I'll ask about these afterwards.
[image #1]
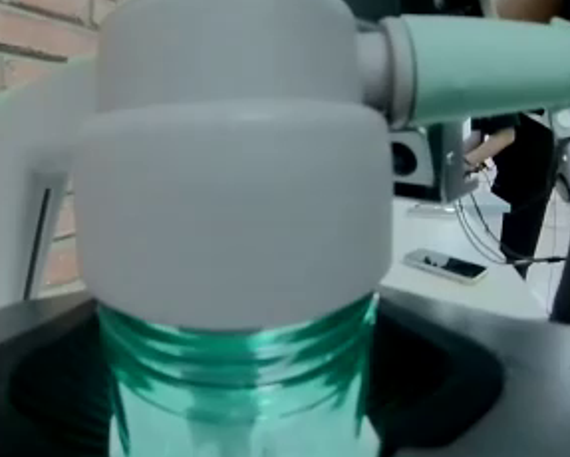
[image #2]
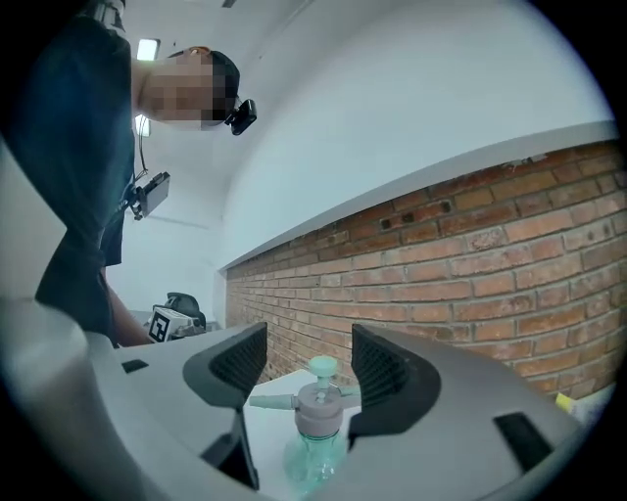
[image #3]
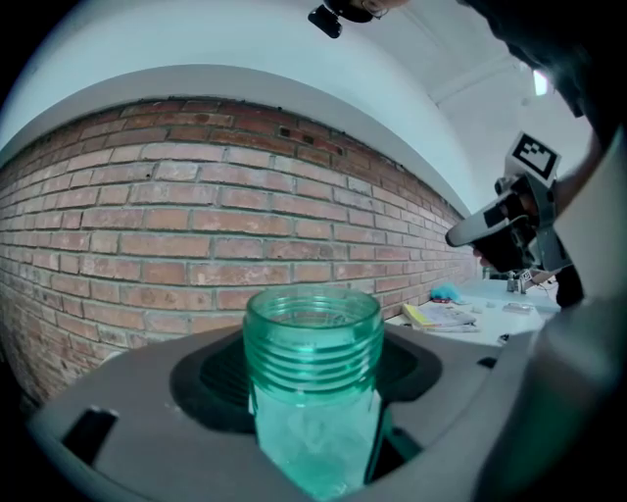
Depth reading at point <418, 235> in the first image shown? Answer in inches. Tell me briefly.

I'd say 30.2 inches.

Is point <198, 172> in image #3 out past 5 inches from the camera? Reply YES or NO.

YES

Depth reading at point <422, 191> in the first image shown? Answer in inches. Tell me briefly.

Maybe 5.6 inches.

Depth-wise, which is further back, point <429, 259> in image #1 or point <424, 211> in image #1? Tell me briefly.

Point <424, 211> in image #1 lies farther out.

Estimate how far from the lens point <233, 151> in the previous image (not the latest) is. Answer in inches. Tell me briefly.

About 72.8 inches from the camera.

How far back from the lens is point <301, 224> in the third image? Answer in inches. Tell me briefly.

It's 15.1 inches away.

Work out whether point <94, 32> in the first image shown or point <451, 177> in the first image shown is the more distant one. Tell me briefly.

Point <94, 32> in the first image shown.

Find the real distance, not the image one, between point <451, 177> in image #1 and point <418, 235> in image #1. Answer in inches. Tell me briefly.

Close to 27.1 inches.

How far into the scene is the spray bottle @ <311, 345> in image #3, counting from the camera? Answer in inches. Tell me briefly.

That's 2.1 inches.

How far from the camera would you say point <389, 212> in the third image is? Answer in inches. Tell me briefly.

Point <389, 212> in the third image sits about 21.6 inches away.

